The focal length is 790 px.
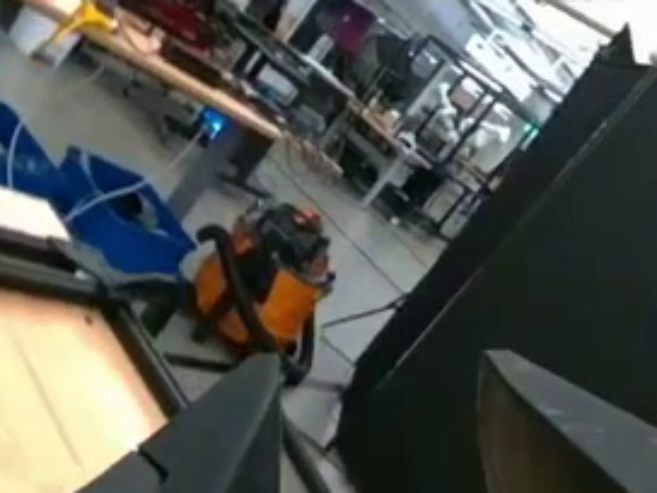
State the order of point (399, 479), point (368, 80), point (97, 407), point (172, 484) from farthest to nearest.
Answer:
point (368, 80)
point (399, 479)
point (97, 407)
point (172, 484)

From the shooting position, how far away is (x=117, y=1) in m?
2.532

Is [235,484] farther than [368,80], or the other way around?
[368,80]

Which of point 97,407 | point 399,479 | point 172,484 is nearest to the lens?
point 172,484

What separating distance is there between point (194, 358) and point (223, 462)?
8.871ft

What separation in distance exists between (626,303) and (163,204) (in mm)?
1787

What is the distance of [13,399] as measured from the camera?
1.742 feet

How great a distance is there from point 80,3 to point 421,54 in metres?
3.325

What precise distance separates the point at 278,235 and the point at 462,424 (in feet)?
3.044

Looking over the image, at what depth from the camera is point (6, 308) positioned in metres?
0.614

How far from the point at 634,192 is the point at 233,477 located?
2.780m

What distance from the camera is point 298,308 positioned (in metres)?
2.909

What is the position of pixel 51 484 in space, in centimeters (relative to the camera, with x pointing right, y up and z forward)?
(-17.7, -15.2, 49.0)

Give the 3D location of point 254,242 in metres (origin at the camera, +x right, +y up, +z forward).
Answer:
(-0.277, 0.013, 2.888)

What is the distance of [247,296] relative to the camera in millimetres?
2829

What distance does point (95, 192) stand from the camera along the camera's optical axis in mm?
2902

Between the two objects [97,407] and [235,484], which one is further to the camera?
[97,407]

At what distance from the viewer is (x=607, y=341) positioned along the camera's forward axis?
2.405 metres

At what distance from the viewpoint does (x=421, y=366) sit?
2.901 metres

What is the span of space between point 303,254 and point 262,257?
0.153 metres

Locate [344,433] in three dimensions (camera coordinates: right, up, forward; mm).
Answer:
(55, -714, 2980)

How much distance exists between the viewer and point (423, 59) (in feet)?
17.160
